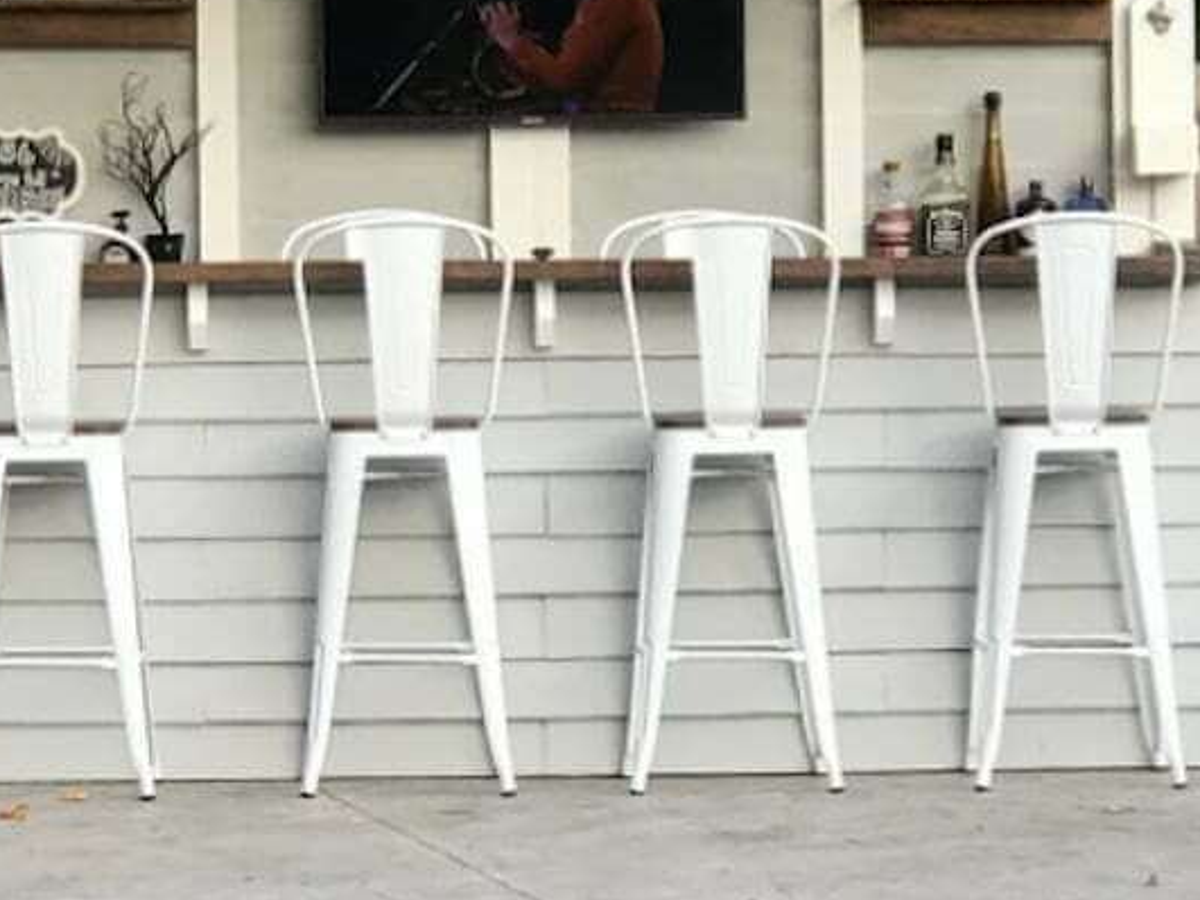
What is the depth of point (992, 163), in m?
10.742
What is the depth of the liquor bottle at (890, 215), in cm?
1046.9
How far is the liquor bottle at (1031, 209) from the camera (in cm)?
1071.9
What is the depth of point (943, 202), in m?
10.680
